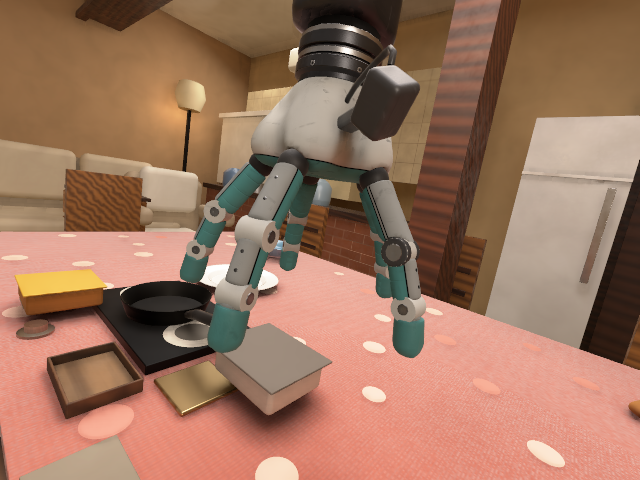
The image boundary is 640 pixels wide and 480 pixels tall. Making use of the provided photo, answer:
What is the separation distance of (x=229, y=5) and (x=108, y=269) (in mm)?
3798

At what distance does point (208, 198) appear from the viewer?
4178 mm

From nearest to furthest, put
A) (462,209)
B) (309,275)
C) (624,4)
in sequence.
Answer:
(309,275), (462,209), (624,4)

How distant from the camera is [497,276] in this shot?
2.304m

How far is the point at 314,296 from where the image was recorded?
975mm

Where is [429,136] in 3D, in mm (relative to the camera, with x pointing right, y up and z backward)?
(482, 456, -1346)

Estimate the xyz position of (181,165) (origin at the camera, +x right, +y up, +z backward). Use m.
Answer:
(-2.021, 1.087, -4.461)

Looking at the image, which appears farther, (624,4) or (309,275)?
(624,4)

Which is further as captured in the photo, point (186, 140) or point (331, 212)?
point (186, 140)

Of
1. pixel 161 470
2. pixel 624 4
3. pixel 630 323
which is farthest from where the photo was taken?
pixel 624 4

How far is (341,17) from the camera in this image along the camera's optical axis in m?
0.189

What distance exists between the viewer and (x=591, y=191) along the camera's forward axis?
1.953 m

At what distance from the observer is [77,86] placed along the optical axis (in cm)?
341.5

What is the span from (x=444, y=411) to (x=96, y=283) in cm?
72.9

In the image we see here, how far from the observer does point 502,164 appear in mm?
2685

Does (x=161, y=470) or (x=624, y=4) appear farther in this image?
(x=624, y=4)

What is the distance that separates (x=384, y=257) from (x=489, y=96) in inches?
57.45

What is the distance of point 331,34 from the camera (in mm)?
188

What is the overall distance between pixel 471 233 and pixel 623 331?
1221mm

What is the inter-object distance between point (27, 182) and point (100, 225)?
1.788m

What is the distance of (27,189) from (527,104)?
4.579 m

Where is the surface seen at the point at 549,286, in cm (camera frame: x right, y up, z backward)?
(157.8, -32.0, -210.2)

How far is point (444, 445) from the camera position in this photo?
445 millimetres
